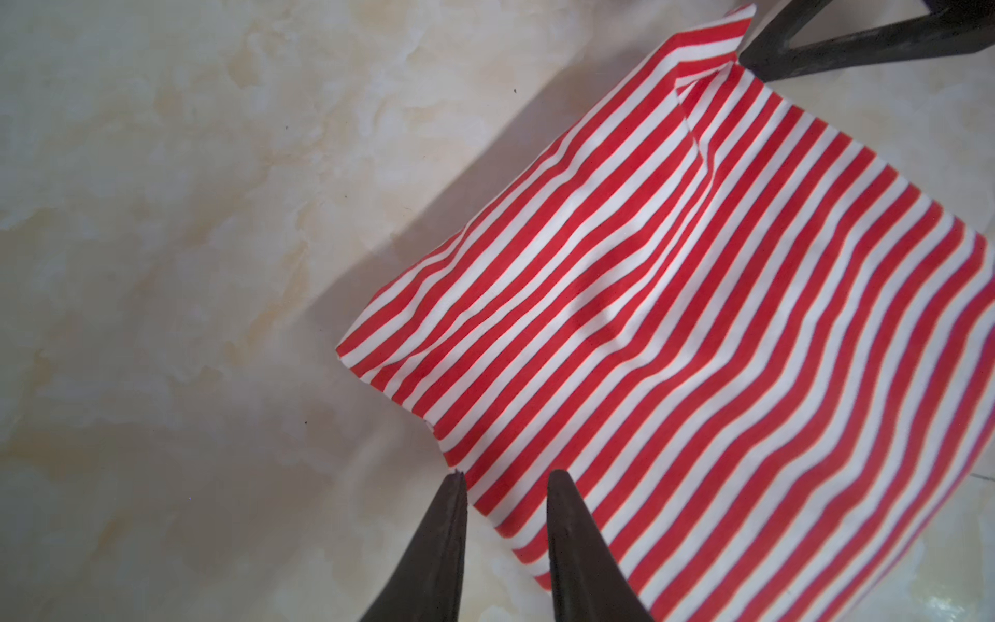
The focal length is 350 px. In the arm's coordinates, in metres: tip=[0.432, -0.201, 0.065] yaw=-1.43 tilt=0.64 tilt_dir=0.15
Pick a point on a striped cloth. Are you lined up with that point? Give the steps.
Striped cloth: at (702, 322)
Where the gripper would land if lowered vertically: (500, 460)
Gap right in the picture ≈ 0.081 m
Gap up in the picture ≈ 0.049 m
Picture right, in the arm's axes = (cos(yaw), sin(yaw)) = (cos(-1.43), sin(-1.43)) = (0.140, -0.990)
Picture up, in the arm's axes = (-sin(yaw), cos(yaw)) = (0.990, 0.140)
Move = gap right * picture right + gap up * picture up = 0.081 * (0.140, -0.990) + 0.049 * (0.990, 0.140) = (0.060, -0.073) m
New position = tip + move = (0.432, -0.201) + (0.060, -0.073) = (0.492, -0.274) m
Distance to move = sqrt(0.060^2 + (-0.073)^2) = 0.094 m
Lined up (within 0.02 m)? 0.094 >= 0.02, so no
